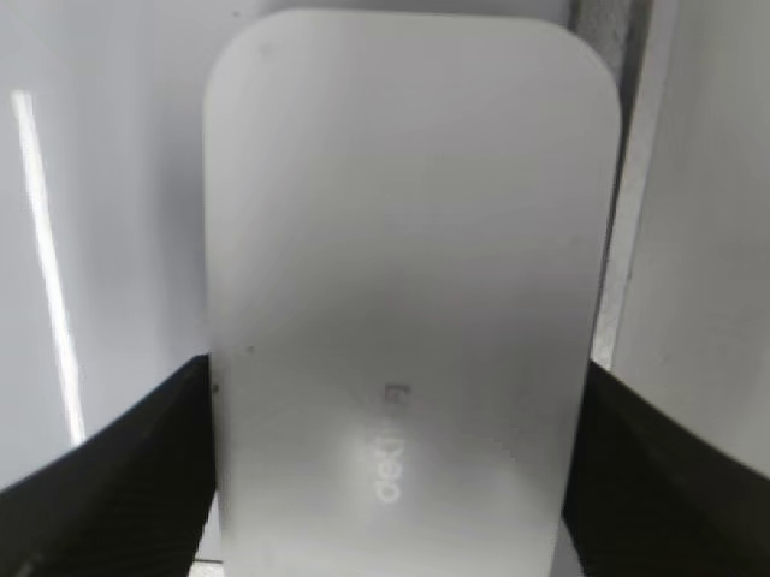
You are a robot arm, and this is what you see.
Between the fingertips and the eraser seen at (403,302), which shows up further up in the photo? The eraser seen at (403,302)
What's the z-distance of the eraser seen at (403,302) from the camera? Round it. 9 cm
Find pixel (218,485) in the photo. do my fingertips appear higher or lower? Higher
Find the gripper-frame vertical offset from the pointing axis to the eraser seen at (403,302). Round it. Up by 3 cm
